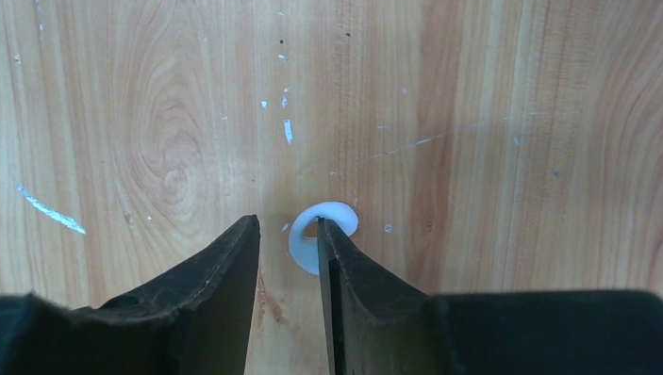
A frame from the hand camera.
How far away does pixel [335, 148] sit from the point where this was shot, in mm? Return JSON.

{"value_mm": 153}

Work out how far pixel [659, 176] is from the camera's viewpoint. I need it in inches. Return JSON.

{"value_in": 6}

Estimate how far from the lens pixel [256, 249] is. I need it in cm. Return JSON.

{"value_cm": 14}

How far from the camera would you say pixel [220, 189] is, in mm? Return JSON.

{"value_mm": 158}

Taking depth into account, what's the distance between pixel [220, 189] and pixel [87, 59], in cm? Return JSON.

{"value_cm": 7}

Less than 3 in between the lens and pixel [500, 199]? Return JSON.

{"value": false}

